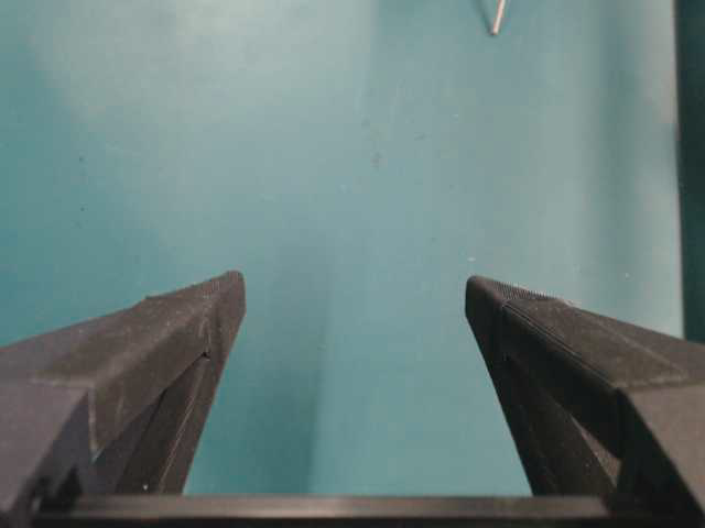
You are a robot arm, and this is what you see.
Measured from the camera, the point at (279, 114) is 0.238 m away.
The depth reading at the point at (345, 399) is 0.207 m.
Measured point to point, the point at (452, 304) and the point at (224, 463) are 0.083 m apart.
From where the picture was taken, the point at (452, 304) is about 0.218 m away.
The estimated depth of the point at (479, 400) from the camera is 0.209 m.
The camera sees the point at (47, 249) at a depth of 0.218 m.
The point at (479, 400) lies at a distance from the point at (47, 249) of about 0.141 m.
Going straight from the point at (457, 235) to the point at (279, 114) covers 0.073 m.
